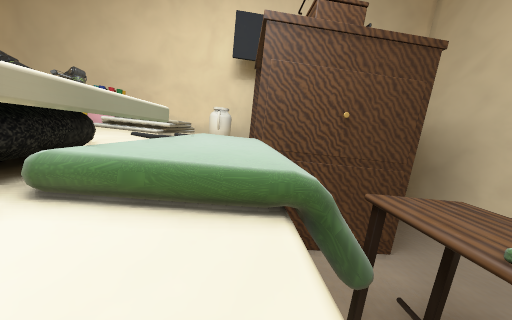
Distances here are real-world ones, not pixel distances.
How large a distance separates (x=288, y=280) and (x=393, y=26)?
2.936 m

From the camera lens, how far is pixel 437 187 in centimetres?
185.4

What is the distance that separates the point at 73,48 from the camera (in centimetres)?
187.4

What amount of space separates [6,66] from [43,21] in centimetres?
277.3

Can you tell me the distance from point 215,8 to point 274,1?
629mm

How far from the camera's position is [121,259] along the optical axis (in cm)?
12.3

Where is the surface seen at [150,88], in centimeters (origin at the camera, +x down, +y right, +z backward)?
(-78.3, -115.5, -198.8)

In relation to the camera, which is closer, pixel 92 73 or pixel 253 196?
pixel 253 196

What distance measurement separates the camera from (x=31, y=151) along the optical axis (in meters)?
0.317

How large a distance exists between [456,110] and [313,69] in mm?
1709

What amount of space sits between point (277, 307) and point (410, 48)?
1607mm

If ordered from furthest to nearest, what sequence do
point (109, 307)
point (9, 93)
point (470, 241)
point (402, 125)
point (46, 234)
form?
point (402, 125) → point (470, 241) → point (9, 93) → point (46, 234) → point (109, 307)

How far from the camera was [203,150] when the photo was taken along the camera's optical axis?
0.328m

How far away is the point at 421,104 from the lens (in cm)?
120.0

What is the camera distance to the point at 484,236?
452 millimetres

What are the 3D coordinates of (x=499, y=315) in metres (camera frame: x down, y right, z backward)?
(0.821, 1.285, -0.959)

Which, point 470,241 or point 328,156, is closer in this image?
point 470,241

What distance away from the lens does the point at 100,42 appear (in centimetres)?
188.2

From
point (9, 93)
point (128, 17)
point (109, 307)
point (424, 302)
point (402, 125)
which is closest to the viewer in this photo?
point (109, 307)

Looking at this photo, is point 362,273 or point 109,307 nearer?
point 109,307

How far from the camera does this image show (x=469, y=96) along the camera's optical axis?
1662 millimetres

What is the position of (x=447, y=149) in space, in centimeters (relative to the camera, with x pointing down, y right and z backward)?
(-10.4, 189.5, -179.8)

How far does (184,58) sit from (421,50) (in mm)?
2031
